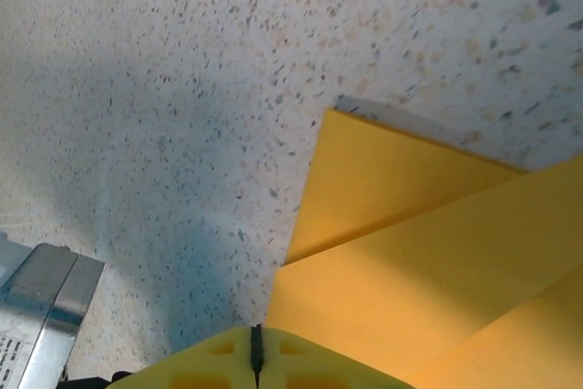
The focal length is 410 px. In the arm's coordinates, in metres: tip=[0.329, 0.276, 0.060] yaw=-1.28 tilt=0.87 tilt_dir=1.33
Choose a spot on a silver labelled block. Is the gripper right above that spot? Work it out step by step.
Silver labelled block: pixel (24, 335)
Spot straight below the gripper: (370, 301)
Gap right in the picture ~ -0.060 m
Gap up in the picture ~ -0.005 m
Picture right, in the arm's axes = (cos(yaw), sin(yaw)) = (cos(-1.28), sin(-1.28)) = (0.287, -0.958)
Picture up, in the arm's axes = (-sin(yaw), cos(yaw)) = (0.958, 0.287)
Move = gap right * picture right + gap up * picture up = -0.060 * (0.287, -0.958) + (-0.005) * (0.958, 0.287) = (-0.022, 0.056) m
Goal = tip + move = (0.329, 0.276) + (-0.022, 0.056) = (0.307, 0.332) m
Length of the move = sqrt((-0.022)**2 + 0.056**2) = 0.060 m
Lined up (within 0.02 m)? 0.060 >= 0.02, so no
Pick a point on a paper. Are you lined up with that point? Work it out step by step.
Paper: pixel (407, 247)
Spot straight below the gripper: (370, 301)
Gap right in the picture ~ 0.012 m
Gap up in the picture ~ 0.018 m
Picture right, in the arm's axes = (cos(yaw), sin(yaw)) = (cos(-1.28), sin(-1.28)) = (0.287, -0.958)
Picture up, in the arm's axes = (-sin(yaw), cos(yaw)) = (0.958, 0.287)
Move = gap right * picture right + gap up * picture up = 0.012 * (0.287, -0.958) + 0.018 * (0.958, 0.287) = (0.021, -0.006) m
Goal = tip + move = (0.329, 0.276) + (0.021, -0.006) = (0.350, 0.270) m
Length of the move = sqrt(0.021**2 + (-0.006)**2) = 0.022 m
Lined up (within 0.02 m)? 0.022 >= 0.02, so no
